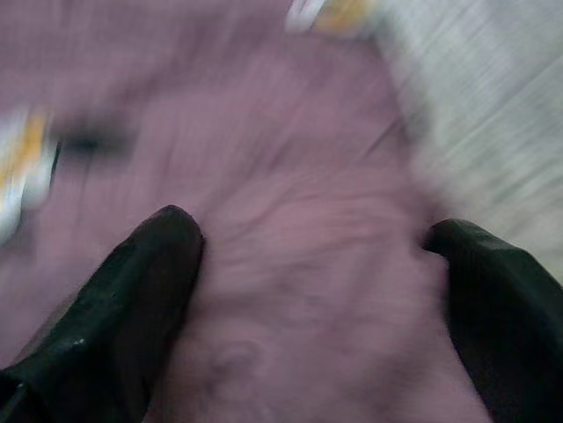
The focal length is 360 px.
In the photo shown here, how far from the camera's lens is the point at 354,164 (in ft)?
0.37

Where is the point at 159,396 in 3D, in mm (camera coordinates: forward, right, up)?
(73, -25, -38)

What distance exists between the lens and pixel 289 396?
0.07 meters

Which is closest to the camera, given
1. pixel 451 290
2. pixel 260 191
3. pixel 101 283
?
pixel 101 283

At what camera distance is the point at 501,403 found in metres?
0.07

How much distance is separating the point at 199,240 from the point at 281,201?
25 millimetres

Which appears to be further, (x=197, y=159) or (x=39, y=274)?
(x=197, y=159)

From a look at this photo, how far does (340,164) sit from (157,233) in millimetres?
62

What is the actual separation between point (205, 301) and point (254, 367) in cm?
1.9

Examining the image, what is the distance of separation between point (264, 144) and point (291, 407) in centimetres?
7.8

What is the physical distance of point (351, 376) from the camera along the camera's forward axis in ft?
0.24

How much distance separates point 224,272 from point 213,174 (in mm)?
37

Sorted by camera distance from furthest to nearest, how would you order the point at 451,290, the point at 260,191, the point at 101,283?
1. the point at 260,191
2. the point at 451,290
3. the point at 101,283

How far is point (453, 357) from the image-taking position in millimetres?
79

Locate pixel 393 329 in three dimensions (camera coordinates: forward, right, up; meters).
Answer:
(0.079, 0.024, -0.026)

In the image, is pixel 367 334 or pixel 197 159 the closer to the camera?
pixel 367 334

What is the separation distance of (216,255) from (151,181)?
0.04m

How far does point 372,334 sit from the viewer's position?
7.7 cm

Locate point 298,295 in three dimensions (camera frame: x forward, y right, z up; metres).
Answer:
(0.086, 0.004, -0.021)

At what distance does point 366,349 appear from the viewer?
0.249 feet

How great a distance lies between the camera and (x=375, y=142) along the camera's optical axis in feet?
0.39

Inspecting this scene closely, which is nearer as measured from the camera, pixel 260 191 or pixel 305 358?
pixel 305 358

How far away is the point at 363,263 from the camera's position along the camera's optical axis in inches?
3.33
